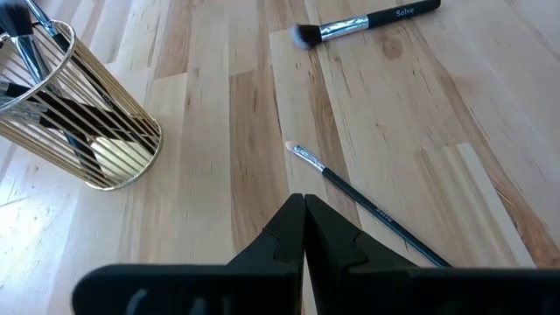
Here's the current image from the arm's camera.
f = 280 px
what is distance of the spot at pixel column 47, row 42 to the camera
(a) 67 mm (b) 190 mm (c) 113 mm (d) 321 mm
b

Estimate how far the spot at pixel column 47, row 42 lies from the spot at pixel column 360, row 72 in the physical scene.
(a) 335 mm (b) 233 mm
b

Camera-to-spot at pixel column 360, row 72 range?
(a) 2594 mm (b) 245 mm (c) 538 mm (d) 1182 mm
b

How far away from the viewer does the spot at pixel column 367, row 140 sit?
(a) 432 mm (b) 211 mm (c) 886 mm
b

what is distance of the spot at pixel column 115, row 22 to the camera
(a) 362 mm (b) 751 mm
a

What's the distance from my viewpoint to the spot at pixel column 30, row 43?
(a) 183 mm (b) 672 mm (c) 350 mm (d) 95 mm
a

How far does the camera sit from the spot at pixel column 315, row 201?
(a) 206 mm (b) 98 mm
b

